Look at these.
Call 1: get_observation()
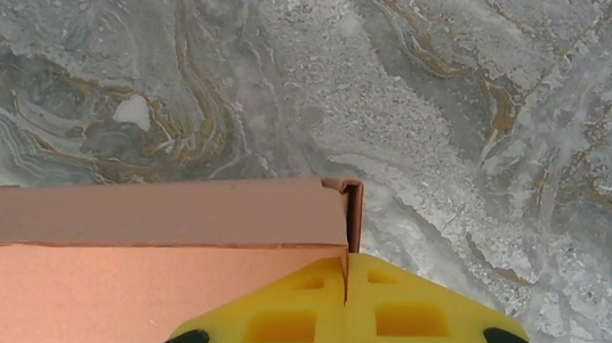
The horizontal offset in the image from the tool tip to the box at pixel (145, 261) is 4.5 centimeters left.
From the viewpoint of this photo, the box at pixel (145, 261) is 10.1 centimeters away.
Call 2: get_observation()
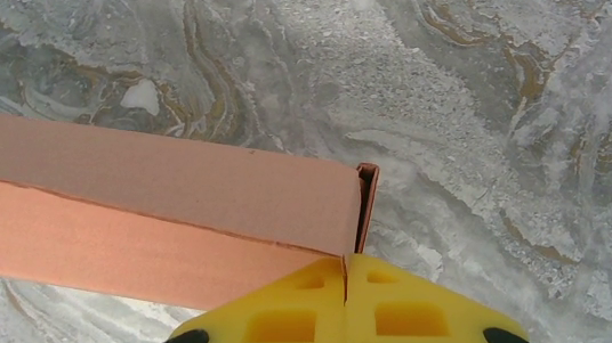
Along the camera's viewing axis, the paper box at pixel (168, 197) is 10.4 centimeters out.
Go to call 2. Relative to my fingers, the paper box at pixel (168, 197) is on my left.
